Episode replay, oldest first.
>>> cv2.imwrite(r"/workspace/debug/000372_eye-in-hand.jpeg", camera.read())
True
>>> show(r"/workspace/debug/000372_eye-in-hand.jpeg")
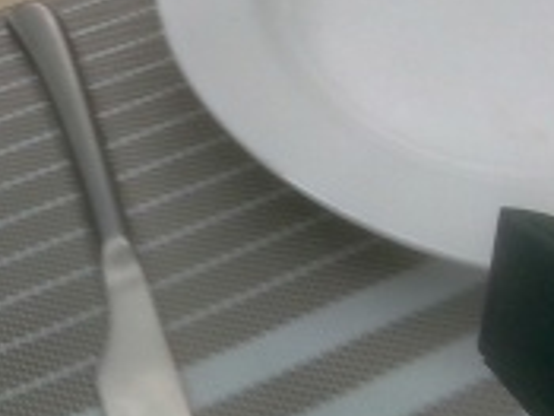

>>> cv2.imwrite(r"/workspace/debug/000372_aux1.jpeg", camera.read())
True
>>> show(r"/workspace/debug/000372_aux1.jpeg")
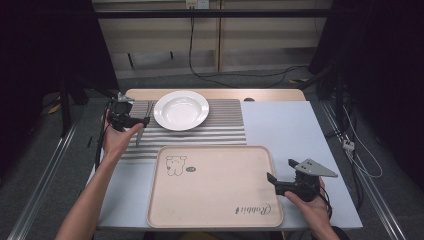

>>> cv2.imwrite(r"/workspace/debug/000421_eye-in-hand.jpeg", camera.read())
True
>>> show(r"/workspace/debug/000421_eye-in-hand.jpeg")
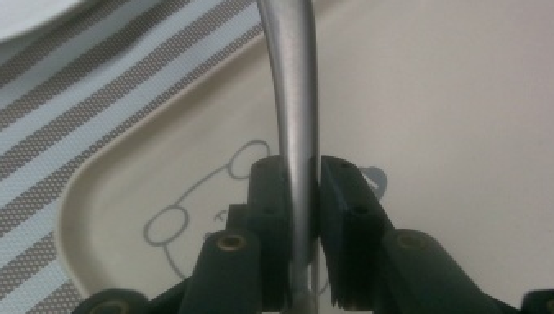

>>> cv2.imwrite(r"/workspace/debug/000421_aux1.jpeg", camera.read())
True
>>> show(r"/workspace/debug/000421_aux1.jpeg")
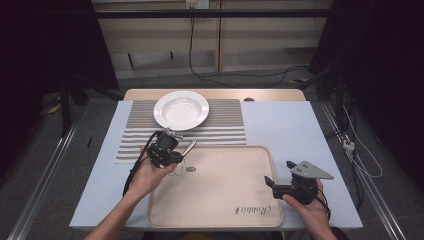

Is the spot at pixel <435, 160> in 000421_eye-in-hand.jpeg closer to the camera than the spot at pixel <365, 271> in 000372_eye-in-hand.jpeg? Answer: yes
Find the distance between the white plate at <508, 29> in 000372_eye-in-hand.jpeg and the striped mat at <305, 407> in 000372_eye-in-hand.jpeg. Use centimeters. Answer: 14.1 cm
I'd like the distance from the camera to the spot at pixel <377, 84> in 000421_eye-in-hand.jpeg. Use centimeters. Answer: 17.6 cm
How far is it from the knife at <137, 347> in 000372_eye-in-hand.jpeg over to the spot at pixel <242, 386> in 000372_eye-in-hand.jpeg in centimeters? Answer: 2.9 cm
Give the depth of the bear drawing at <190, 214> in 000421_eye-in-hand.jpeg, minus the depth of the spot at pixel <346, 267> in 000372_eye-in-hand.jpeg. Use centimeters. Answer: -4.3 cm
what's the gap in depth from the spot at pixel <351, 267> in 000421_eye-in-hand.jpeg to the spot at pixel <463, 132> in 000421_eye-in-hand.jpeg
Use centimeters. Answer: 9.7 cm
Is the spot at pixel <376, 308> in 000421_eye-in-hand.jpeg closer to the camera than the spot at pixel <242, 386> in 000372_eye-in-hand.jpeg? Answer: yes
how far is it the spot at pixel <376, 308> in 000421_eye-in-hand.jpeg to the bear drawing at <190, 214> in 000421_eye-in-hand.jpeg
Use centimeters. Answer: 10.1 cm
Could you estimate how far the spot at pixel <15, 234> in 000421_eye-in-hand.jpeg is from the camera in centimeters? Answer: 15.3 cm
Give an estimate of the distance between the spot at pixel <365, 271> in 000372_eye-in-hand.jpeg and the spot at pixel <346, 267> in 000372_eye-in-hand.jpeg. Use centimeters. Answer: 0.5 cm
